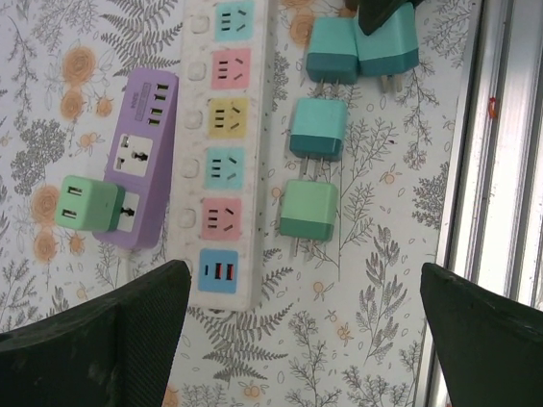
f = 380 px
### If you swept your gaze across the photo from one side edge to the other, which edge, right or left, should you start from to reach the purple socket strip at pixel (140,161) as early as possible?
left

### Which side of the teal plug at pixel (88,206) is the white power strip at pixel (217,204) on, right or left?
right

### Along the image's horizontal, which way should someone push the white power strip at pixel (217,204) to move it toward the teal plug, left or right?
left

